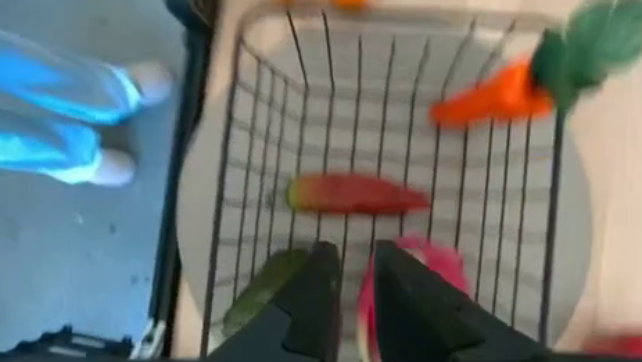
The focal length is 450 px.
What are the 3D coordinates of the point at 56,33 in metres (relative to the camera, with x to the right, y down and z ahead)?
(-0.767, -0.425, 1.260)

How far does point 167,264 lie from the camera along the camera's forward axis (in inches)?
16.57

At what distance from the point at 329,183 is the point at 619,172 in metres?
0.26

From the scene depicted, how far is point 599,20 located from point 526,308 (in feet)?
0.84

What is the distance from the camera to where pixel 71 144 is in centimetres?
104.8

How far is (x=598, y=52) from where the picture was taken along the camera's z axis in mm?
244

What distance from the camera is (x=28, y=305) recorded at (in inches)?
47.08

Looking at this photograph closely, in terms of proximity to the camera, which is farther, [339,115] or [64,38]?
[64,38]

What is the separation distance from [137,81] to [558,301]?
1.11 metres

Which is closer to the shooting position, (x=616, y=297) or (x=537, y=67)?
(x=537, y=67)

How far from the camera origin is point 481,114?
0.33m

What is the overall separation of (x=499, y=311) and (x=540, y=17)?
273mm

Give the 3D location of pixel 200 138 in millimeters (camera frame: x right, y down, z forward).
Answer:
(-117, -42, 429)

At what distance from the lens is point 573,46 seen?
0.25 m

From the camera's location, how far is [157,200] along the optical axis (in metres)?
1.20

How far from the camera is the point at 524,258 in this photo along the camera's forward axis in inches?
15.87

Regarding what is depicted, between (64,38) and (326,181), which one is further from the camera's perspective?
(64,38)
